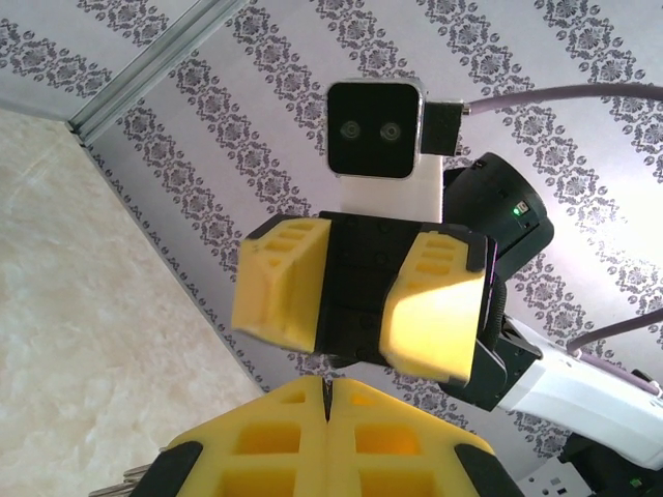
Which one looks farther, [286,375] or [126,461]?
[286,375]

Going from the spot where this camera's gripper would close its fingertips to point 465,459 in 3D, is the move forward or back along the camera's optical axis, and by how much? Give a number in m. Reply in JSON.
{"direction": "back", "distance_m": 0.034}

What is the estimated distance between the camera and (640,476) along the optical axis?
0.35 metres

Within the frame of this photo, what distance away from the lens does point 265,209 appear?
72.6 centimetres

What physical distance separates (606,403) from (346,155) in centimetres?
29.0

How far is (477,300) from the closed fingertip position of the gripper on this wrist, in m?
0.06

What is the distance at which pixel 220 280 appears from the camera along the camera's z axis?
754 millimetres

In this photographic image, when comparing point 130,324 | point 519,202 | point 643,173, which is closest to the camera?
point 519,202

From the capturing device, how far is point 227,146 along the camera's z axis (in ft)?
2.37

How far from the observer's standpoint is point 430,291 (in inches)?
4.61

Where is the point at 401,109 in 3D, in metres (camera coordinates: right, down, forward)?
(0.034, -0.063, 0.178)

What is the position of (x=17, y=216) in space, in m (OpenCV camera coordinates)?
(-0.351, -0.040, 0.460)

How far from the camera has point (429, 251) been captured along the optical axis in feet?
0.48

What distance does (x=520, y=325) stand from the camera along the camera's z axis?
0.33 metres

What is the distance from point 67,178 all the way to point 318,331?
56.1cm

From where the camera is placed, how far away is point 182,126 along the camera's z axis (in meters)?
0.73

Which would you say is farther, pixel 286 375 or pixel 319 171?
pixel 286 375

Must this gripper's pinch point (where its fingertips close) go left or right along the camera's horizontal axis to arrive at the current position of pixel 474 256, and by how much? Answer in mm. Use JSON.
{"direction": "right", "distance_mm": 52}

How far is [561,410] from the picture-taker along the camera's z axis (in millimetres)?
310

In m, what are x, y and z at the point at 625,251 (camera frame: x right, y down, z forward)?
(0.486, -0.001, 0.652)

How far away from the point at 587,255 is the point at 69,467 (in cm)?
74.3

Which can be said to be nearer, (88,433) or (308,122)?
(88,433)

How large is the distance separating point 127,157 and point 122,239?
222mm

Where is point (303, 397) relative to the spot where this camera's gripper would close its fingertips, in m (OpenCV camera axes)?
(-0.005, -0.005, -0.012)

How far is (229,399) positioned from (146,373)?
146 millimetres

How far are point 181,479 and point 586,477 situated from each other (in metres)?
0.48

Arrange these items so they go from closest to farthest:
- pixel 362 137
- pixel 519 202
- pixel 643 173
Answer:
pixel 362 137 → pixel 519 202 → pixel 643 173
